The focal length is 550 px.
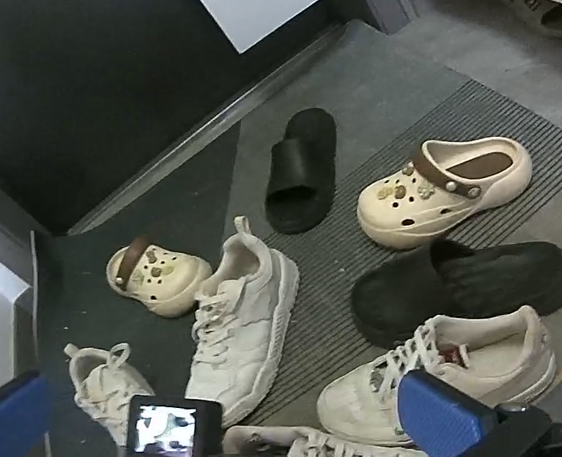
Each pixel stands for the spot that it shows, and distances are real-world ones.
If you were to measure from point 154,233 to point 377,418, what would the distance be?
0.67 metres

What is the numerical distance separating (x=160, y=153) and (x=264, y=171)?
35.9 cm

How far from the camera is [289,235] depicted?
34.73 inches

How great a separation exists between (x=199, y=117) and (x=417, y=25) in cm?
54.4

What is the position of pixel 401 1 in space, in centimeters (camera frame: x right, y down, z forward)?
(26.7, -48.5, 108.2)

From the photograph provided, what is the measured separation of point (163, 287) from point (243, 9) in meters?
0.54

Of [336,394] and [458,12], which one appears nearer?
[336,394]

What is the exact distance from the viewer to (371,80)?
104.0 cm

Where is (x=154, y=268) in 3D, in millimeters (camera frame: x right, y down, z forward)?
(-209, 66, 887)

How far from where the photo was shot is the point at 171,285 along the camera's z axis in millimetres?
863

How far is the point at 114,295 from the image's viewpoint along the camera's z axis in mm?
1018

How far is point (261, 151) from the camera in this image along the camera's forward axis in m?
1.08

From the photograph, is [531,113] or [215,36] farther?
[215,36]

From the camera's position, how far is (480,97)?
0.86 metres

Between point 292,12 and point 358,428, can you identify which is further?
point 292,12

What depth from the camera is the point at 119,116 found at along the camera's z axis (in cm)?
118.6

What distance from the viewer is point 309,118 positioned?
98.4 cm

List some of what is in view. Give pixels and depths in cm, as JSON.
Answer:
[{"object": "ribbed grey mat", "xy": [540, 130], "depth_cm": 75.0}]
